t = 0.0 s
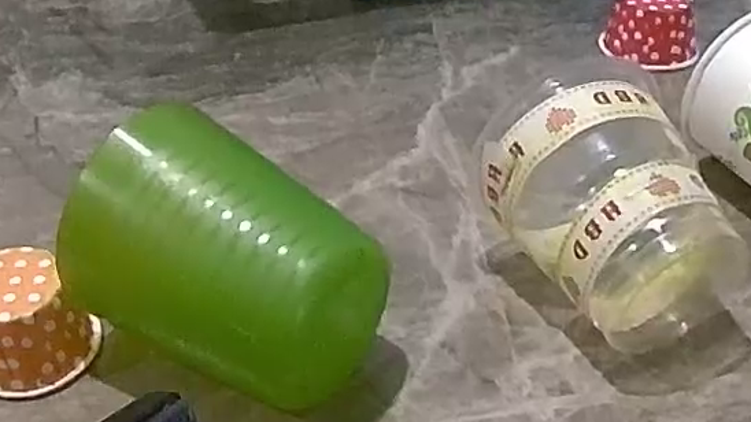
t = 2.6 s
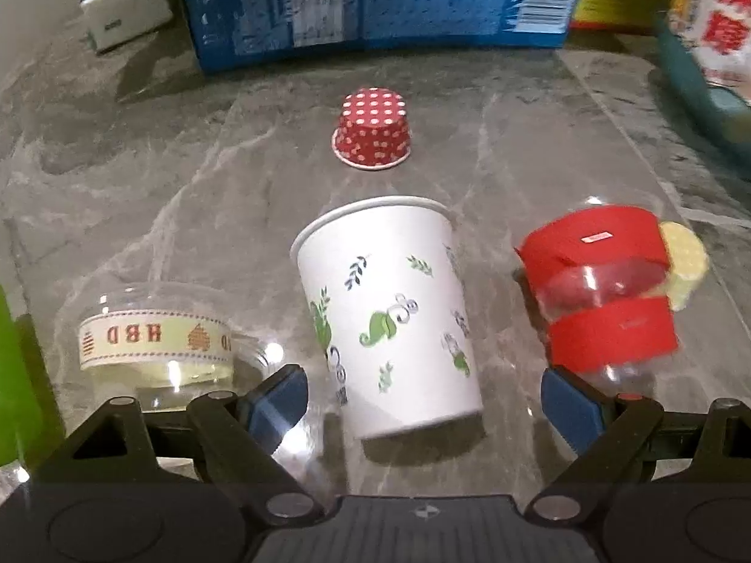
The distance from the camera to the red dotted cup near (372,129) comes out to 0.24 m.
